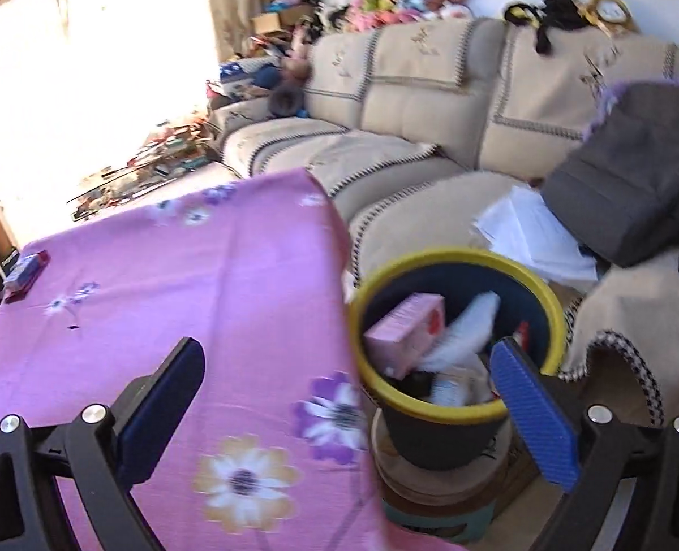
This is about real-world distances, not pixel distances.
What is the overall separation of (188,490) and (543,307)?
0.375m

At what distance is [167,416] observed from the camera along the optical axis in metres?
0.079

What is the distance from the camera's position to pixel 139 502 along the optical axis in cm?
17.8

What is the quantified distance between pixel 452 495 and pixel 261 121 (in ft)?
7.199

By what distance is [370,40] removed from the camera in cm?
149.4

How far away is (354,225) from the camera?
0.984 metres

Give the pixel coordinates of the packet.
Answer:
(26, 273)

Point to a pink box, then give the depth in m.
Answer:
(407,329), 0.361 m

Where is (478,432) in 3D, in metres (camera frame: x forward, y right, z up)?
(0.325, 0.146, -0.171)

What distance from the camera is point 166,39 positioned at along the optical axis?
2.078 m

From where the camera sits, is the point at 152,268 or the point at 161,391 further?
the point at 152,268

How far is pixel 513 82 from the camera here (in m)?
0.944

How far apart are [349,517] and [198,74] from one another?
3.140 m

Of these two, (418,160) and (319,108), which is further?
(319,108)

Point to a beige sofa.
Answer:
[407, 112]

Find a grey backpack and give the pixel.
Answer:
[645,168]

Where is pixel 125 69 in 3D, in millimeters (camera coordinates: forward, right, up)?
(2030, -1738, 1596)

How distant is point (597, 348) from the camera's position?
391 mm

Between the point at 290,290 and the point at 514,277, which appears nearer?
the point at 290,290

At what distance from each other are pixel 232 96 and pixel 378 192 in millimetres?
1686

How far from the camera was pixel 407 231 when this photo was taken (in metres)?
0.846
